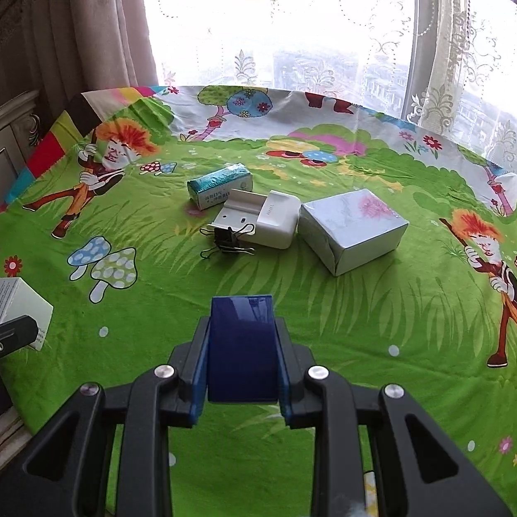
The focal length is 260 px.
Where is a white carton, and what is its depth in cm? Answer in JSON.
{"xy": [352, 228], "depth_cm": 20.1}
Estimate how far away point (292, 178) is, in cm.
32.2
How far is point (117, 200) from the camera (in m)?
0.31
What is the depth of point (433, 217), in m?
0.27
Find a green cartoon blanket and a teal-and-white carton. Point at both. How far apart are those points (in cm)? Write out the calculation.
Green cartoon blanket: pixel (99, 224), depth ≈ 27.5 cm
Teal-and-white carton: pixel (209, 189), depth ≈ 26.6 cm
Gap in the image plane ≈ 14.4 cm
Depth gap = 27.5 − 26.6 = 0.9 cm
Straight-line distance = √(gap in the image plane² + depth gap²) = √(14.4² + 0.9²) = 14.4 cm
